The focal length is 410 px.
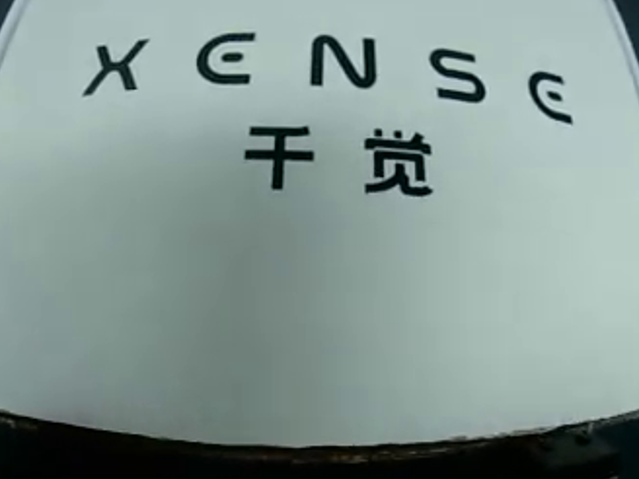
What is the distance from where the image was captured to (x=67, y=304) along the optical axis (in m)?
0.08

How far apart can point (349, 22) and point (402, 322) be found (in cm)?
7.7

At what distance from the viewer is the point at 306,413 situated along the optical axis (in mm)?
77

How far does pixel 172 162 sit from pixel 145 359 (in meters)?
0.04

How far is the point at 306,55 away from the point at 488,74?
48mm

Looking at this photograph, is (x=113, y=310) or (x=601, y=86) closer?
(x=113, y=310)

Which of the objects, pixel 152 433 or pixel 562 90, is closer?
pixel 152 433

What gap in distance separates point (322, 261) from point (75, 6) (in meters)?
0.11

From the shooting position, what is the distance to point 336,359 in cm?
8.0

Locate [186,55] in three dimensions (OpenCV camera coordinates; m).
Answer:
(-0.033, -0.047, 0.093)

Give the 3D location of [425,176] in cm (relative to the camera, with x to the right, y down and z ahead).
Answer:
(2.4, -1.4, 9.0)

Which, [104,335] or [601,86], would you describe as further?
[601,86]

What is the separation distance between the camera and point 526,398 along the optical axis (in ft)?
0.26

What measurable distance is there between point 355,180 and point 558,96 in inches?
2.67

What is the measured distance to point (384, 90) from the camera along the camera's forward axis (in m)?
0.09

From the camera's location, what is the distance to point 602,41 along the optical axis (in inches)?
4.18

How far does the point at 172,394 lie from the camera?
76mm

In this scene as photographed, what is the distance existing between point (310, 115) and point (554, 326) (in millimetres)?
75

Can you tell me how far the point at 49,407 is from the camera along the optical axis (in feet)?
0.24

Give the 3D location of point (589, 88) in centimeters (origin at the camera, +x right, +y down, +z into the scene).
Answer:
(8.2, -4.8, 10.0)

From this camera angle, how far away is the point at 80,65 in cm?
9.2
